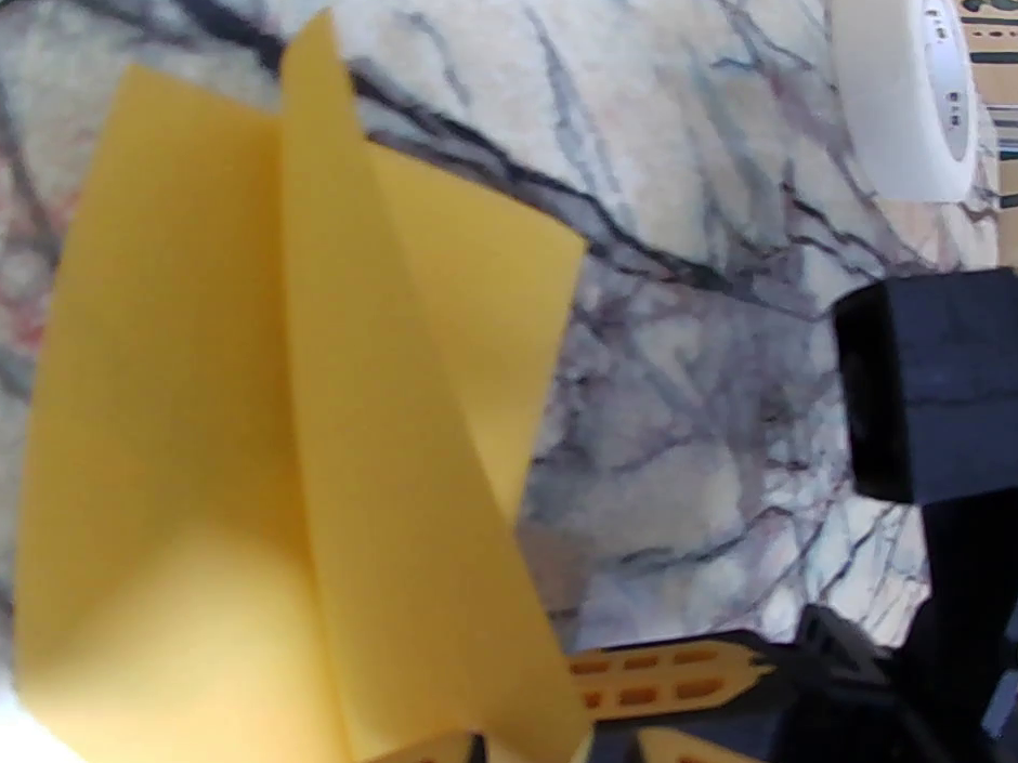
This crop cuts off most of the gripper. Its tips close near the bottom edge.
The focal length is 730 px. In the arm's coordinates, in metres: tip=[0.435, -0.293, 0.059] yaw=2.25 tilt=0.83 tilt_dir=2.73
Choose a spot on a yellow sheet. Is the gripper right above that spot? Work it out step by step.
Yellow sheet: at (273, 582)
Going straight down, the gripper lands at: (339, 626)
Offset right in the picture ≈ -0.014 m
Offset up in the picture ≈ 0.013 m
Picture right, in the arm's axes = (cos(yaw), sin(yaw)) = (cos(2.25), sin(2.25)) = (-0.628, 0.778)
Picture up, in the arm's axes = (-sin(yaw), cos(yaw)) = (-0.778, -0.628)
Move = offset right × picture right + offset up × picture up = -0.014 × (-0.628, 0.778) + 0.013 × (-0.778, -0.628) = (-0.001, -0.019) m
Target = tip + move = (0.435, -0.293) + (-0.001, -0.019) = (0.434, -0.312) m
Length of the move = √((-0.001)² + (-0.019)²) = 0.019 m
Lined up (within 0.02 m)? 0.019 < 0.02, so yes
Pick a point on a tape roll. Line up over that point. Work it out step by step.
Tape roll: at (904, 75)
Going straight down, the gripper lands at: (339, 626)
Offset right in the picture ≈ 0.207 m
Offset up in the picture ≈ 0.151 m
Picture right, in the arm's axes = (cos(yaw), sin(yaw)) = (cos(2.25), sin(2.25)) = (-0.628, 0.778)
Picture up, in the arm's axes = (-sin(yaw), cos(yaw)) = (-0.778, -0.628)
Move = offset right × picture right + offset up × picture up = 0.207 × (-0.628, 0.778) + 0.151 × (-0.778, -0.628) = (-0.247, 0.066) m
Target = tip + move = (0.435, -0.293) + (-0.247, 0.066) = (0.188, -0.227) m
Length of the move = √((-0.247)² + 0.066²) = 0.256 m
Lined up before the move (within 0.02 m)? 0.256 ≥ 0.02, so no
